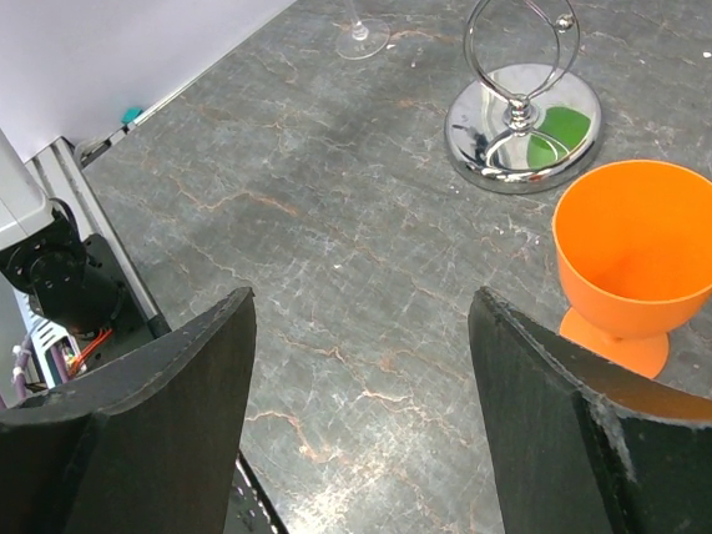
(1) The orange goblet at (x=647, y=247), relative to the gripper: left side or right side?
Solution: Right, I think.
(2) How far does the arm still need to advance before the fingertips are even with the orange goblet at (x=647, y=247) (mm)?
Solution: 121 millimeters.
